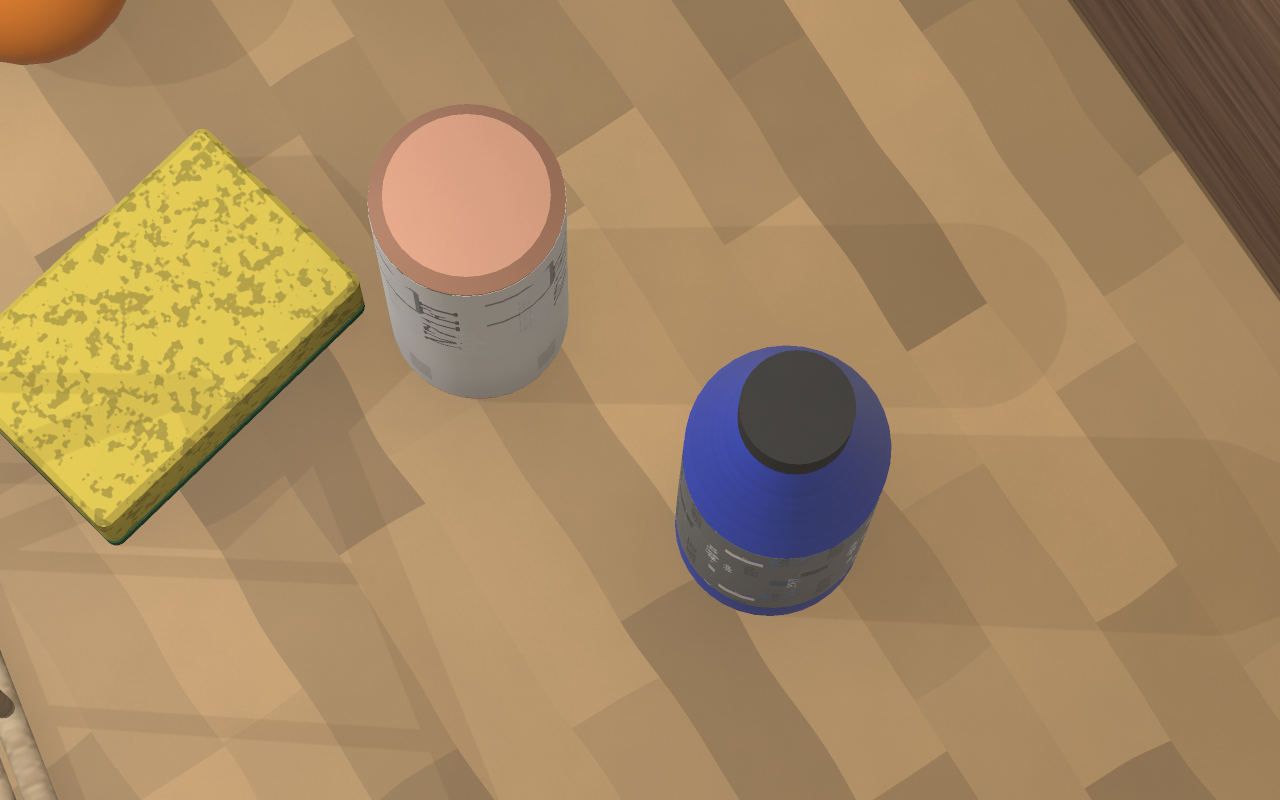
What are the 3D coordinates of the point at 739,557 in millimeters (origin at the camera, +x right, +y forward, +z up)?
(27, 1041, -43)

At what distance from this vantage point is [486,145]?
101.1 cm

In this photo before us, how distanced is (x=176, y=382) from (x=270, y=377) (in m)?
0.028

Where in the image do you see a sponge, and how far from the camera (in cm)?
[165, 334], 110.3 cm

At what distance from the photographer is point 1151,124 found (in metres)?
1.155

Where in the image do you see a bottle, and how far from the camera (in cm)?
[779,478], 98.8 cm

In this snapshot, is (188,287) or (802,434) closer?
(802,434)

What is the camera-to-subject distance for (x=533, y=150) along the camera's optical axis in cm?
101.1

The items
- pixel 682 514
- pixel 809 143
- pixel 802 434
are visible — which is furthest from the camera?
pixel 809 143

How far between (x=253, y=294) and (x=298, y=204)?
0.050 metres

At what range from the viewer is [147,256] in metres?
1.108

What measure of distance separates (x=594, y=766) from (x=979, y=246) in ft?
0.643

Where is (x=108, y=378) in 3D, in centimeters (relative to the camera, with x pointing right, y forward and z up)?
(-15.4, 110.0, 0.6)

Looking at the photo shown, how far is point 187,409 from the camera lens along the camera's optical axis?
3.603 feet

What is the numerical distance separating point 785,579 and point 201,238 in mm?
201

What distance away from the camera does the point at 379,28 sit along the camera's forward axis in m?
1.158

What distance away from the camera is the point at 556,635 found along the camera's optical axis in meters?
1.118

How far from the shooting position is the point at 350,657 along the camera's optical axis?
1.116m

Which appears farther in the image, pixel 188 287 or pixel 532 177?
pixel 188 287
